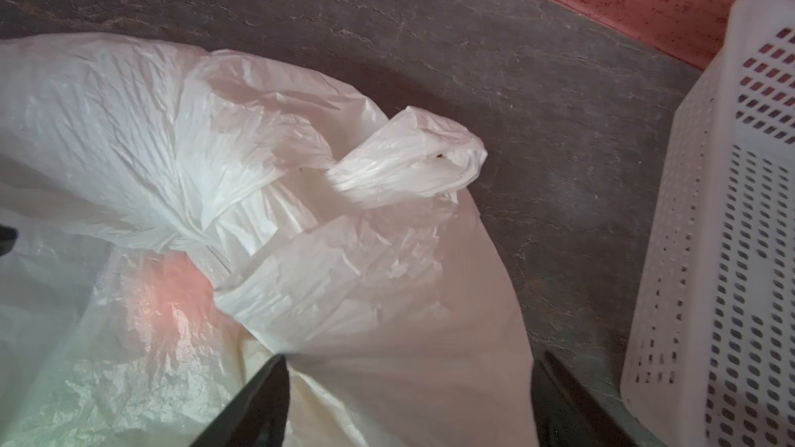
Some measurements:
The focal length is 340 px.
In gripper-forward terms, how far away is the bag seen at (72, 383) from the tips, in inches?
2
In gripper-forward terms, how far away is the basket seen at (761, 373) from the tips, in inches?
5
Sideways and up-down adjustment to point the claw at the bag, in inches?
left 7 / down 3
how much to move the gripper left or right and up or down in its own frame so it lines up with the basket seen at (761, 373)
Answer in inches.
right 11 / down 6
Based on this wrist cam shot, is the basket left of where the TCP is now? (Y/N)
N
